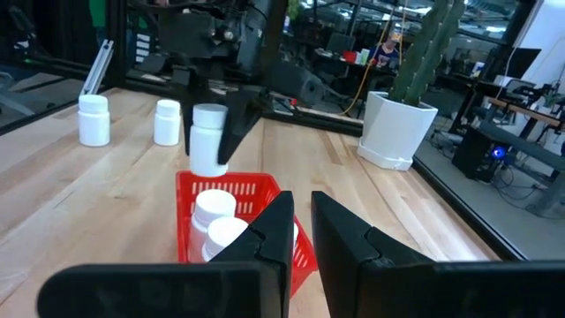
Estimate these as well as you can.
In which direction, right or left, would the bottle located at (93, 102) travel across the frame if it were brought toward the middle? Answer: right
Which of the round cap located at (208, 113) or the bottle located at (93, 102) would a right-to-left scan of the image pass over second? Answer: the bottle
